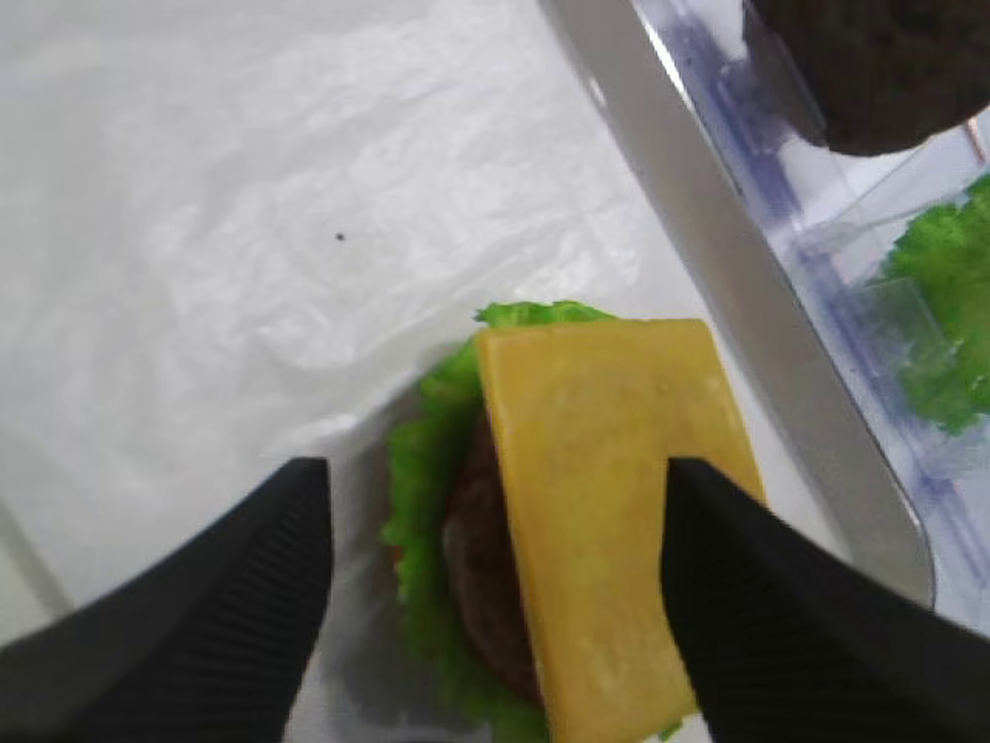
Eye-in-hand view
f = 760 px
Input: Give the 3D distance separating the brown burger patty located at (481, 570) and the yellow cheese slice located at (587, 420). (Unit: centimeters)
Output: 4.1 centimeters
